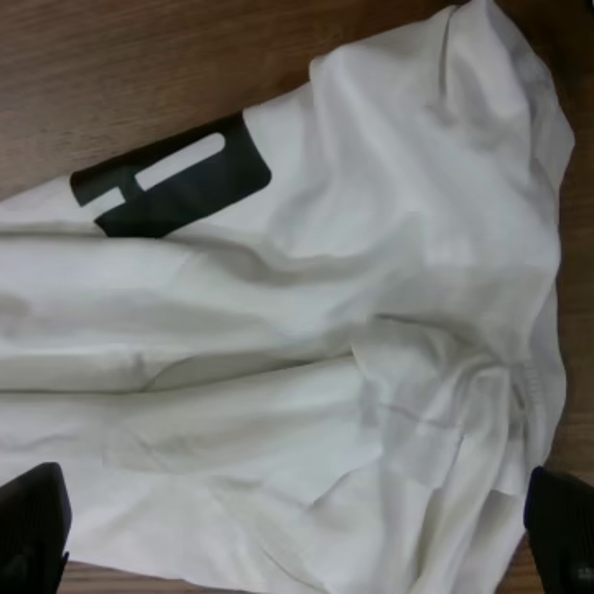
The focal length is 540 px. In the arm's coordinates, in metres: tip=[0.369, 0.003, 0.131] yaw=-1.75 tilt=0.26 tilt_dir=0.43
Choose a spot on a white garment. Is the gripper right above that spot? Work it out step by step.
White garment: pixel (278, 372)
Going straight down, the gripper lands at: (355, 325)
Error right in the picture: about -0.032 m
Error up in the picture: about -0.024 m
Picture right, in the arm's axes = (cos(yaw), sin(yaw)) = (cos(-1.75), sin(-1.75)) = (-0.178, -0.984)
Picture up, in the arm's axes = (-sin(yaw), cos(yaw)) = (0.984, -0.178)
Move = error right * picture right + error up * picture up = -0.032 * (-0.178, -0.984) + (-0.024) * (0.984, -0.178) = (-0.018, 0.036) m
New position = tip + move = (0.369, 0.003) + (-0.018, 0.036) = (0.351, 0.039) m
Distance to move = sqrt((-0.018)^2 + 0.036^2) = 0.040 m
Lined up (within 0.02 m)? 0.040 >= 0.02, so no
